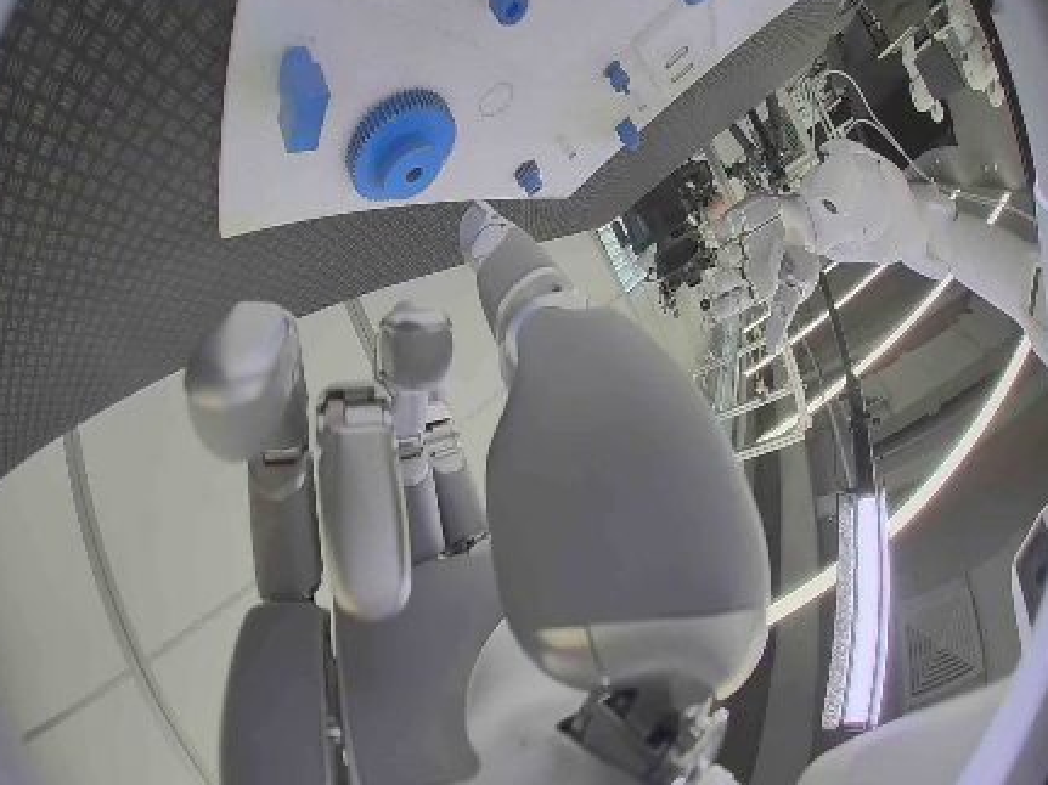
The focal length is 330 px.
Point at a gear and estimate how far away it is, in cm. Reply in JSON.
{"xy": [402, 144], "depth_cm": 14.5}
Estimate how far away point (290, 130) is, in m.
0.087
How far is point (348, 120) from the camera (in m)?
0.129
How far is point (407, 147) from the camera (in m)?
0.145
